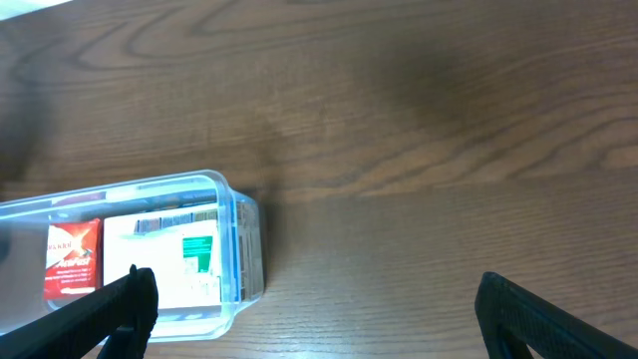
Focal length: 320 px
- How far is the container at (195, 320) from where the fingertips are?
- about 9.5 inches
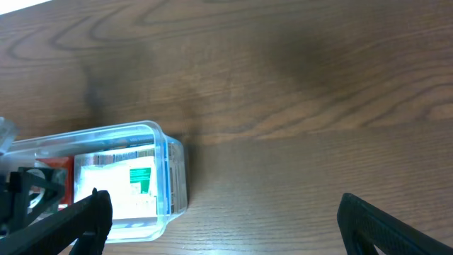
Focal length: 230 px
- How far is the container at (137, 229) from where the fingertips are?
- about 9.4 inches
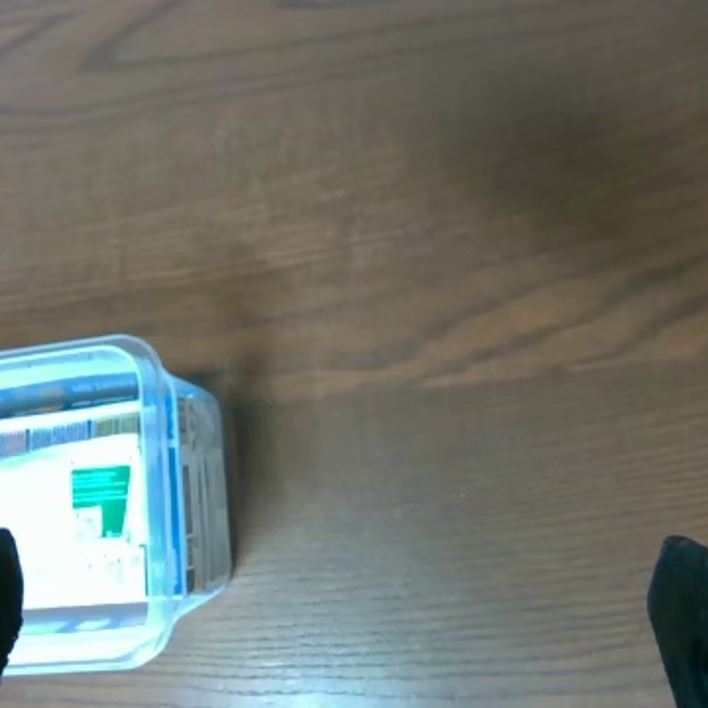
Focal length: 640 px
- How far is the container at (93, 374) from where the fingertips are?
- about 9.3 inches
